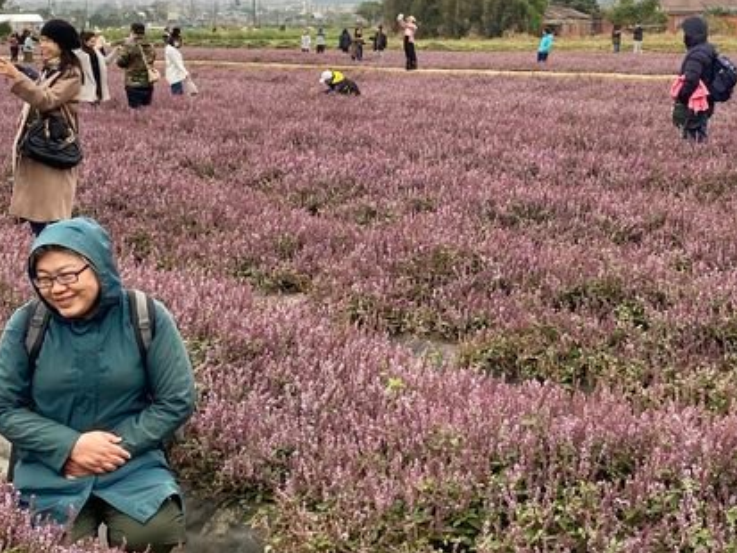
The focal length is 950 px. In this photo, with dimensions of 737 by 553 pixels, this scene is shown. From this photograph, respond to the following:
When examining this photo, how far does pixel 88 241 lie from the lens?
147 inches

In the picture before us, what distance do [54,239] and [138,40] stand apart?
14.0 metres

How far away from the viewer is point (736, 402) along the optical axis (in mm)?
4529

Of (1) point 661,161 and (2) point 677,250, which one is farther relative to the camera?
(1) point 661,161

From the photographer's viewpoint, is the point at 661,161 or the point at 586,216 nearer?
the point at 586,216

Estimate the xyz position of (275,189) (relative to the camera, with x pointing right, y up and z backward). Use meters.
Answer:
(-0.93, 0.92, -9.96)

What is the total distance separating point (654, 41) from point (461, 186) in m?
59.0

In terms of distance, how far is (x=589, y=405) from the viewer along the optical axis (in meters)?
4.23

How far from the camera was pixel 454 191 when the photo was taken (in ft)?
30.2

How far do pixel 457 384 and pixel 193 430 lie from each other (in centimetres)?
121

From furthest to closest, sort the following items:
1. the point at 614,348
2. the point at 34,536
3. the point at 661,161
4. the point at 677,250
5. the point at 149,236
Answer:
the point at 661,161 > the point at 149,236 > the point at 677,250 > the point at 614,348 > the point at 34,536

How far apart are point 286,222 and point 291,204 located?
3.15ft

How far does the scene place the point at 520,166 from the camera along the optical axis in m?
10.4

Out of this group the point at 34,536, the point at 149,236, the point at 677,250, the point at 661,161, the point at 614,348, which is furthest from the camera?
the point at 661,161

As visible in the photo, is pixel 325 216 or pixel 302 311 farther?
pixel 325 216

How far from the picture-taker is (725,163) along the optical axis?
1000 centimetres

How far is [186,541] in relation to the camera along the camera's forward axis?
419 cm

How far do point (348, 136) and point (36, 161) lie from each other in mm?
6023

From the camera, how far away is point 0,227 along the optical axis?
28.4ft

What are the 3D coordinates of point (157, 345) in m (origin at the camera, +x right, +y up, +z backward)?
(-0.82, -0.26, -3.98)

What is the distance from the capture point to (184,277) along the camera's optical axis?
6.74m

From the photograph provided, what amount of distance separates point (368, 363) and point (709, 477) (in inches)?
72.0

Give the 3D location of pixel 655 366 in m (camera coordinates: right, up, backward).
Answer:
(1.56, -0.48, -5.12)
